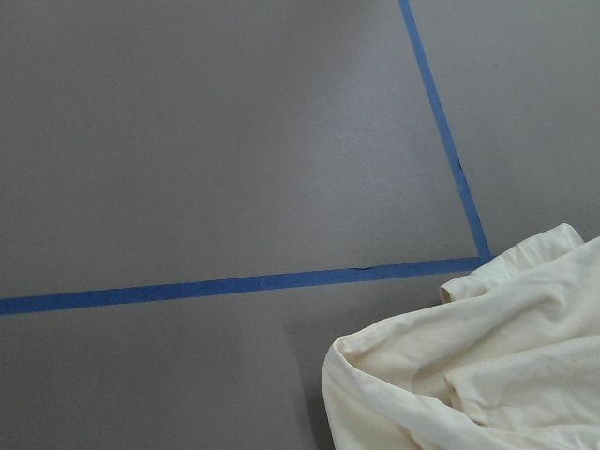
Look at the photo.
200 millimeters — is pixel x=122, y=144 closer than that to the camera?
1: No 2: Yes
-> 1: No
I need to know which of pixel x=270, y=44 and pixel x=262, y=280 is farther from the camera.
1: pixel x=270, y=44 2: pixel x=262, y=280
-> 1: pixel x=270, y=44
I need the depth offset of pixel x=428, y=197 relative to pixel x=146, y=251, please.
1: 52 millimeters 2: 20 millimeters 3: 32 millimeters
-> 1: 52 millimeters
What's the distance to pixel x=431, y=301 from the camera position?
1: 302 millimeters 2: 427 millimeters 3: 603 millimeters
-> 1: 302 millimeters
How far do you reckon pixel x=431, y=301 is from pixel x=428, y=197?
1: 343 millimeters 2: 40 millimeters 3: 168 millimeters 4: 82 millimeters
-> 4: 82 millimeters
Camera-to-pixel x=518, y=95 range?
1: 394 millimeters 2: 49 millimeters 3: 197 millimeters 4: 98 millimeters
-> 1: 394 millimeters
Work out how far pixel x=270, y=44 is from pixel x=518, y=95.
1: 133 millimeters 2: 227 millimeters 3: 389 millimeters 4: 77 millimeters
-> 2: 227 millimeters
